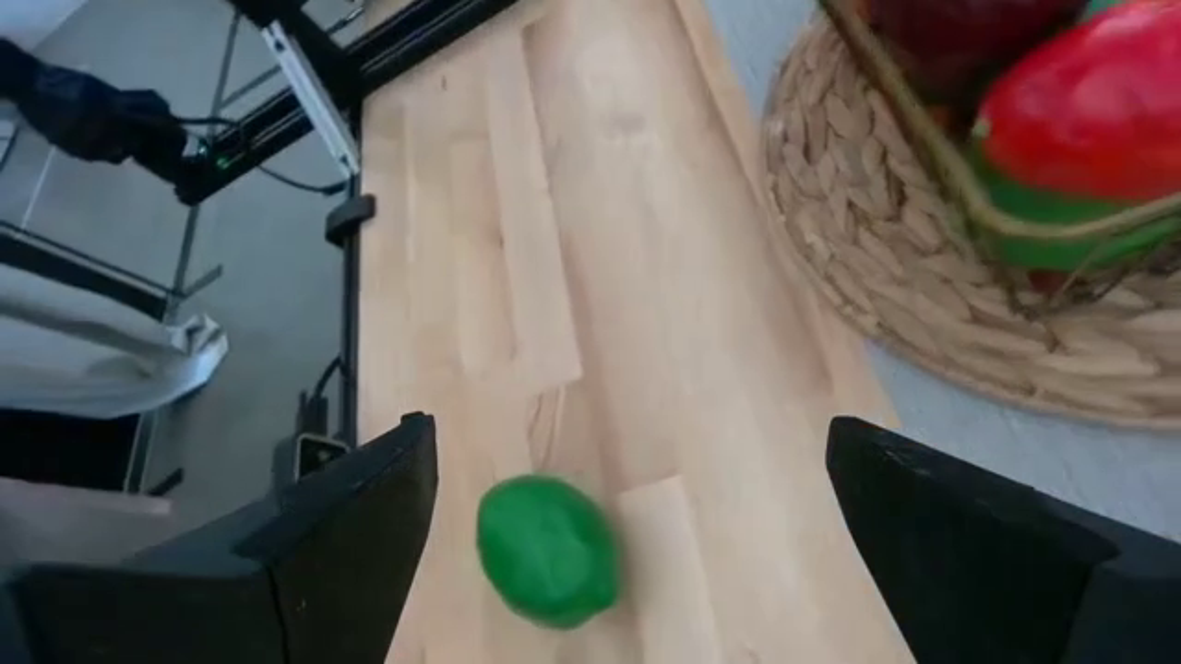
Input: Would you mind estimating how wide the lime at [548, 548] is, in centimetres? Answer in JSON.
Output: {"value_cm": 6.7}
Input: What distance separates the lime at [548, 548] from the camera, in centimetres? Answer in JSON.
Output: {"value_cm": 29.1}
